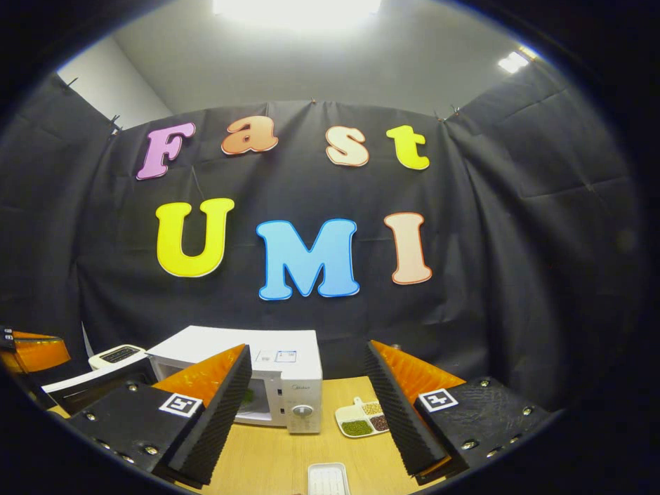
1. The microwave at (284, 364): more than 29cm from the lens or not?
Yes
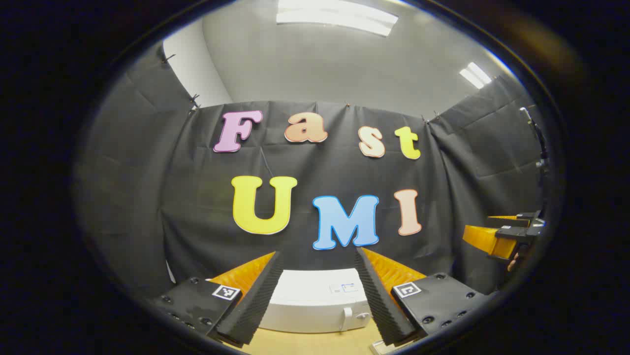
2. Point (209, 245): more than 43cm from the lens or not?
Yes
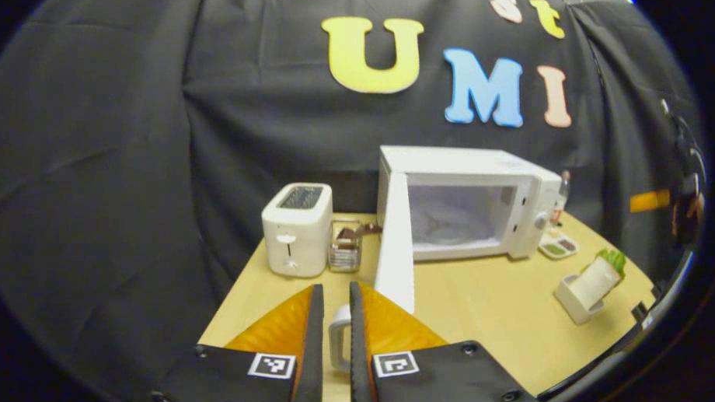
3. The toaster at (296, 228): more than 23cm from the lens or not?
Yes
